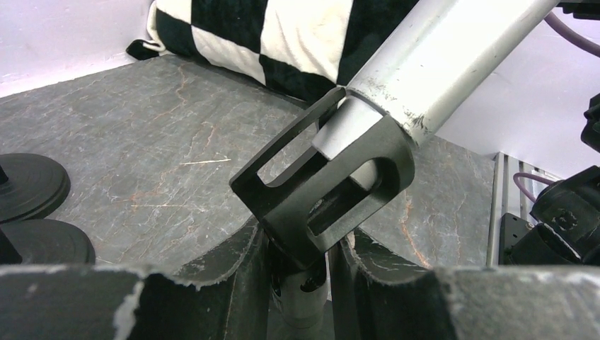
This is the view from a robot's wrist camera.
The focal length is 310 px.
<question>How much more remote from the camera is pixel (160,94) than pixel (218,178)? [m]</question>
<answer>Roughly 0.125 meters.</answer>
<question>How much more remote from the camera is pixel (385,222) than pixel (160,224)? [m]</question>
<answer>Roughly 0.072 meters.</answer>
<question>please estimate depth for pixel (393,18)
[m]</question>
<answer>Roughly 0.437 meters.</answer>
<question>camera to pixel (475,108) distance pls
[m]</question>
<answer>Roughly 0.607 meters.</answer>
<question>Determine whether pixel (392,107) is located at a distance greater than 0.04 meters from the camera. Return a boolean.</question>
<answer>True</answer>
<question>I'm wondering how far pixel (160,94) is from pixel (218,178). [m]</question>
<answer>Roughly 0.236 meters.</answer>
